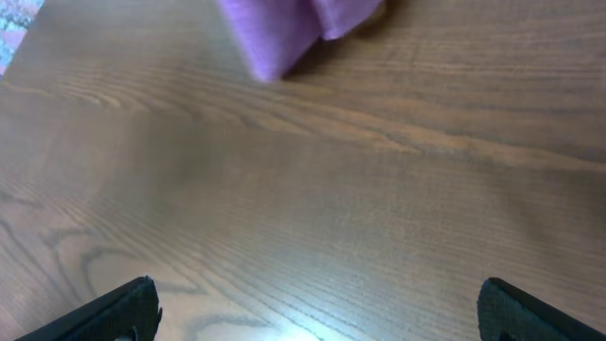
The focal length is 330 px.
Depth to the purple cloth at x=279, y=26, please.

12.5 in.

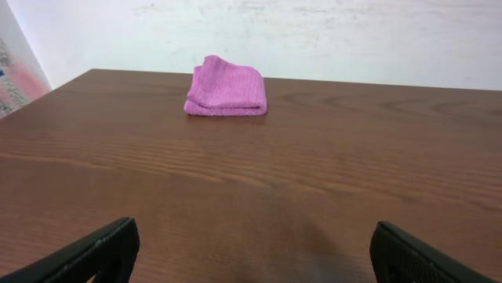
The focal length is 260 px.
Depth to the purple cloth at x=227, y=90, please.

19.5 in.

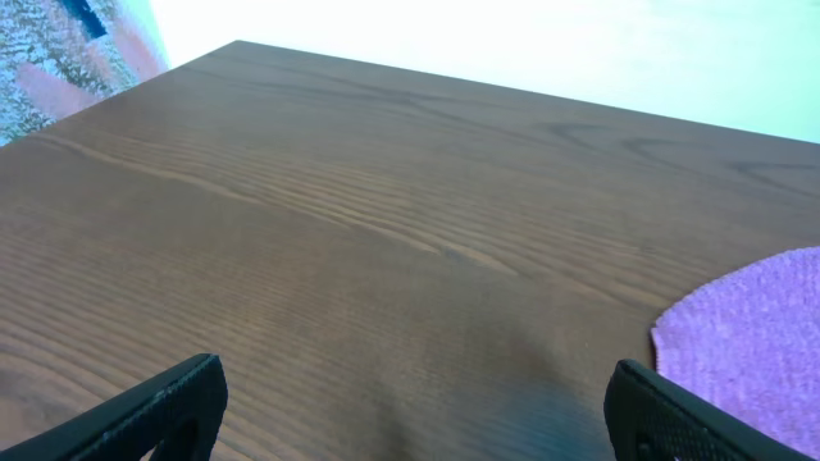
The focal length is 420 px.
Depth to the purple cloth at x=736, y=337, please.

10.9 in.

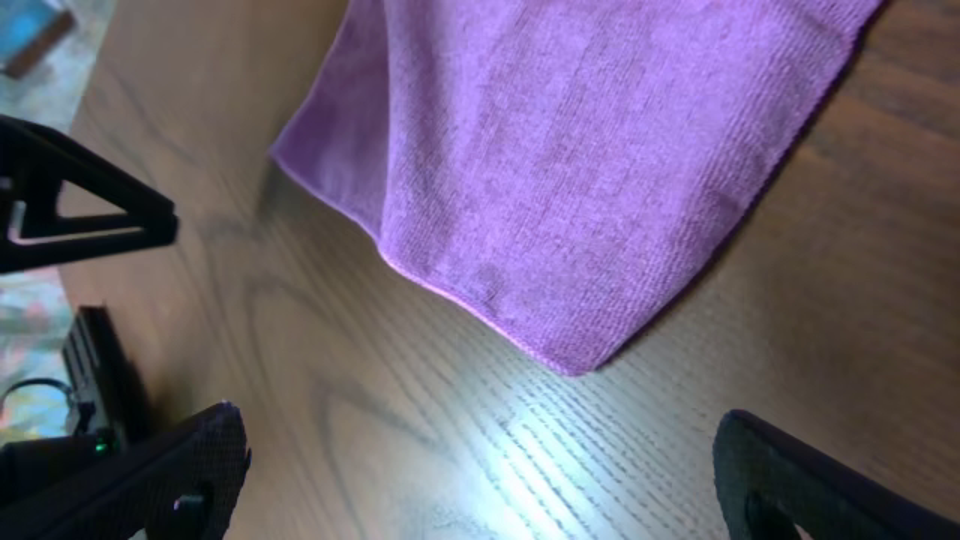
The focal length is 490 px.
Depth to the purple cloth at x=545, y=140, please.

8.8 in.

